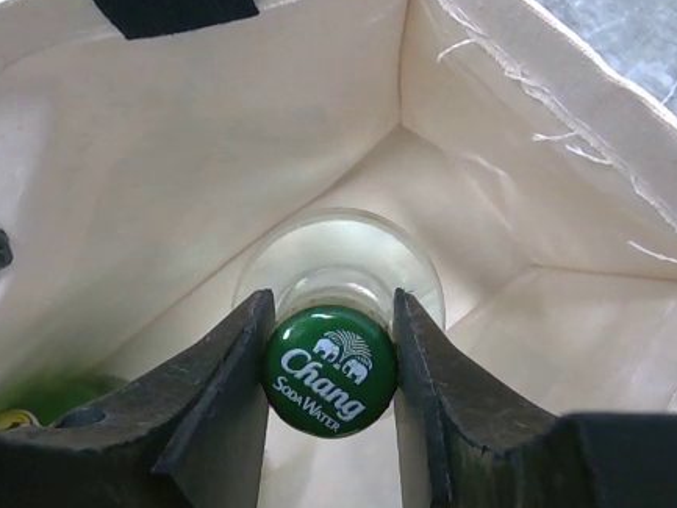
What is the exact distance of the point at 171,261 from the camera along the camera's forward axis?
345 mm

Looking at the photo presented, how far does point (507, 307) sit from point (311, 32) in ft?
0.684

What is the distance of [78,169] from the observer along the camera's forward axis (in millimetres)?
214

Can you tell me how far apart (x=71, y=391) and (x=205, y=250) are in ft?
0.349

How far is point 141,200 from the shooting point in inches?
10.53

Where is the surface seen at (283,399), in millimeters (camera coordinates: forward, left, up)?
(84, 7, -20)

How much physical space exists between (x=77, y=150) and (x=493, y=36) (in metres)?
0.139

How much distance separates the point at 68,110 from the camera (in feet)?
0.614

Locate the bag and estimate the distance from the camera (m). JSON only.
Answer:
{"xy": [155, 171], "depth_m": 0.254}

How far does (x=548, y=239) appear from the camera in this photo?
12.34 inches

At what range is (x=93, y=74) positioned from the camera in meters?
0.177

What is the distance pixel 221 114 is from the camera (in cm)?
23.1

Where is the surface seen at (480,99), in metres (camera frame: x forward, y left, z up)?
(0.205, -0.048, 0.052)

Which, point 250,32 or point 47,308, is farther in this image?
point 47,308

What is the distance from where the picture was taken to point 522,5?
0.456 ft

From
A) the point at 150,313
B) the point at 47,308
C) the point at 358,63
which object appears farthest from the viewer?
the point at 150,313

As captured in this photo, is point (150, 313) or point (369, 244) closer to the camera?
point (369, 244)

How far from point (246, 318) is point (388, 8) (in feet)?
0.373
